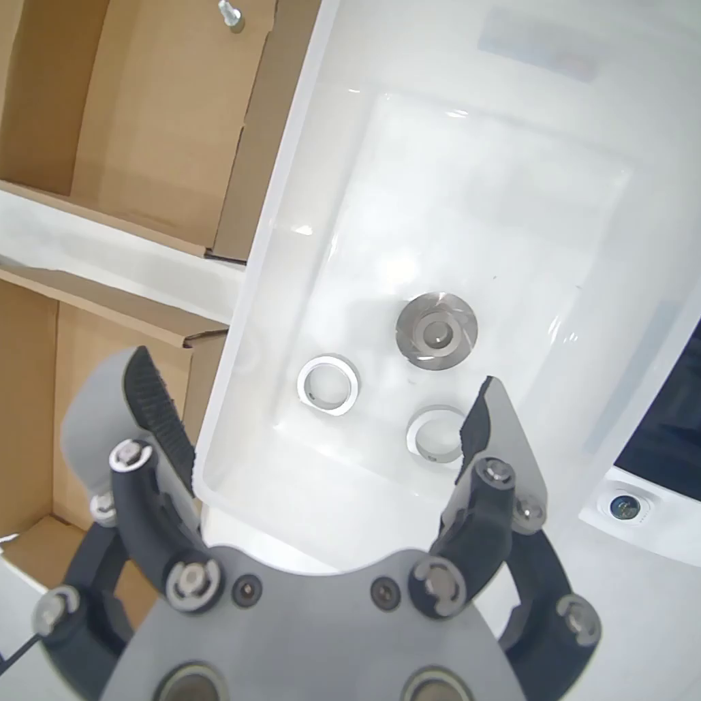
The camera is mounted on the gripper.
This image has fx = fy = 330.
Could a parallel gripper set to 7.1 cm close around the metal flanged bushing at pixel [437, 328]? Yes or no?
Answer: Yes
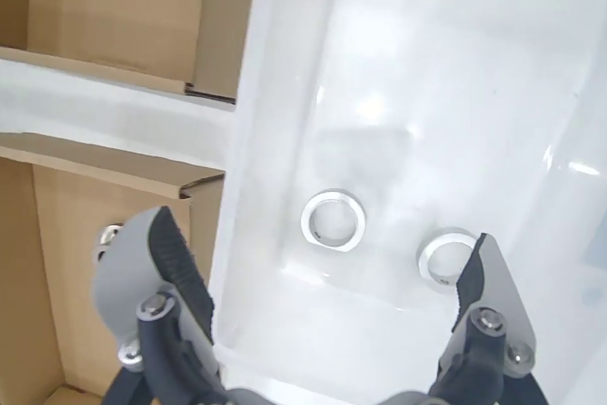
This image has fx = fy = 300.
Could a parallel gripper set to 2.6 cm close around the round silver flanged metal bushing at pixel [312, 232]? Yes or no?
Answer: No
